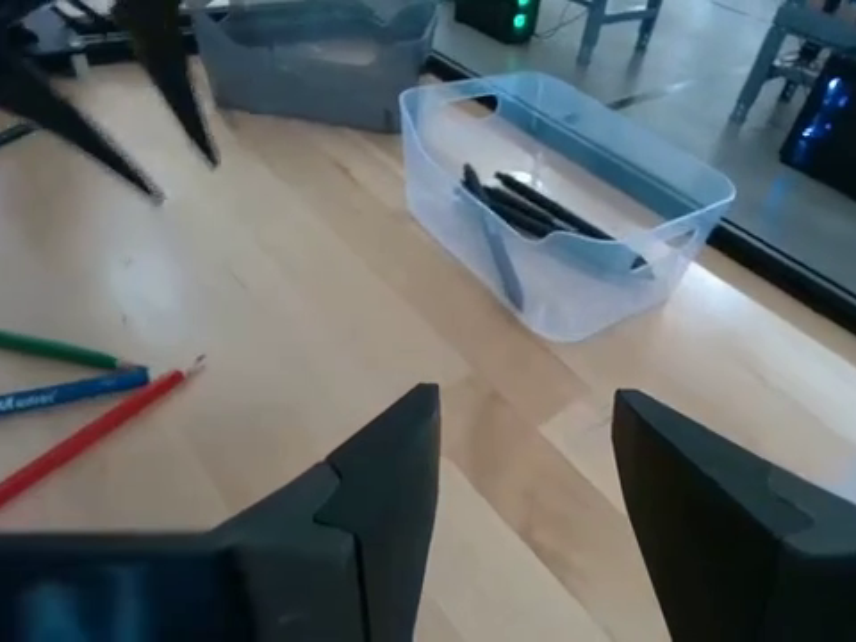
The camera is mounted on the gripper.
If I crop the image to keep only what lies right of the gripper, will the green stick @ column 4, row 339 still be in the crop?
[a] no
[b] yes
[a] no
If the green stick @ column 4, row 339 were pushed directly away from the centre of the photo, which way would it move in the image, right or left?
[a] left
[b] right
[a] left
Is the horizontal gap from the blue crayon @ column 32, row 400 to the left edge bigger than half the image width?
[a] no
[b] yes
[a] no
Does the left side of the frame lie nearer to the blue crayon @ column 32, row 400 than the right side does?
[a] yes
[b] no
[a] yes
